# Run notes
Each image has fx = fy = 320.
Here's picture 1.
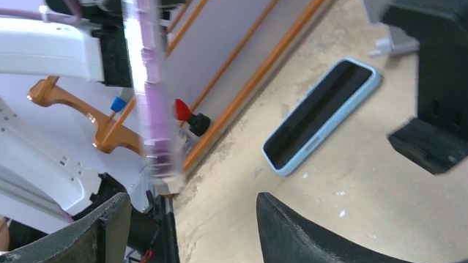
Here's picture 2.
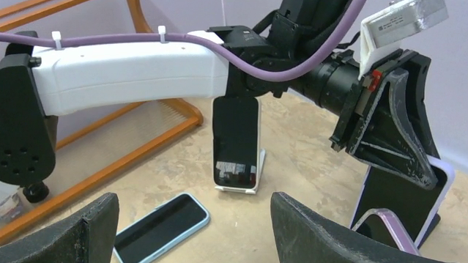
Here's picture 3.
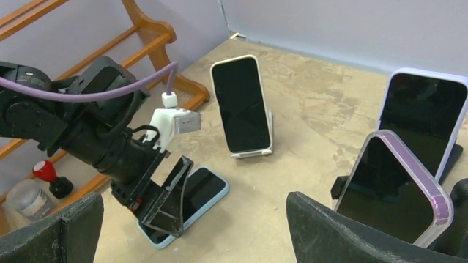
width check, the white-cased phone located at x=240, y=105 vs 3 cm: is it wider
yes

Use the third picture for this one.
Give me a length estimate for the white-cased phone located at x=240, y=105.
15.7 cm

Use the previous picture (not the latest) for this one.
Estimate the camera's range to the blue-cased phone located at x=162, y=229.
49.6 cm

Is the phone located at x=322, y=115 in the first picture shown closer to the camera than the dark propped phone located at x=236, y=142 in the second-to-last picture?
yes

